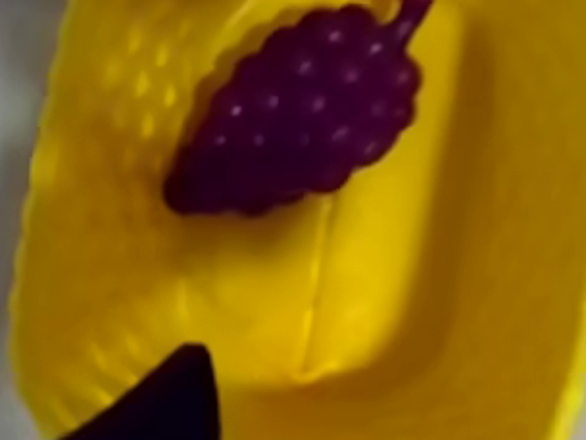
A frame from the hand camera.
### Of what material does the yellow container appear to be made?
Moulded plastic

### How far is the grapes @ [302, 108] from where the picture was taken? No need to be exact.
278 mm

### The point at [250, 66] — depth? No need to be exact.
285 mm

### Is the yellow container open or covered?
Open

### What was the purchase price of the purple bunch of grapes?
The price cannot be determined from the photo.

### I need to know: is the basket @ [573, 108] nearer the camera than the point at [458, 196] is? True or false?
true

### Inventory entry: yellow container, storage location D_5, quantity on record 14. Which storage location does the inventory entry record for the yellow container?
The recorded storage location is D_5.

